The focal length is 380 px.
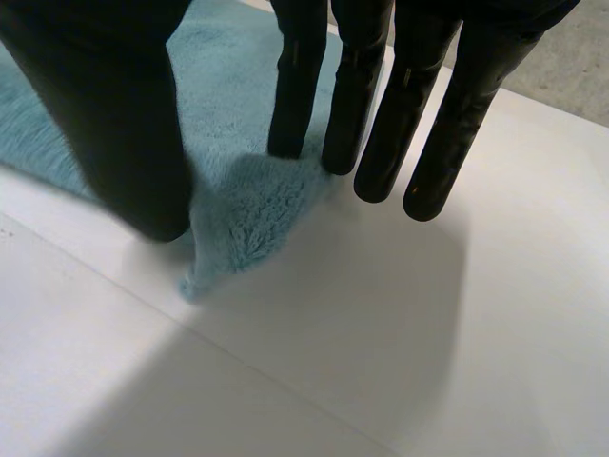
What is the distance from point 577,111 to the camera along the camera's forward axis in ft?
1.59

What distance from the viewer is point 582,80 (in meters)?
0.47

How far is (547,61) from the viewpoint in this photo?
472 mm

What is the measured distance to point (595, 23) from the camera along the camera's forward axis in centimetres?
43.7

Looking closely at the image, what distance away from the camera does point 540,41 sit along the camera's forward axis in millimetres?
465
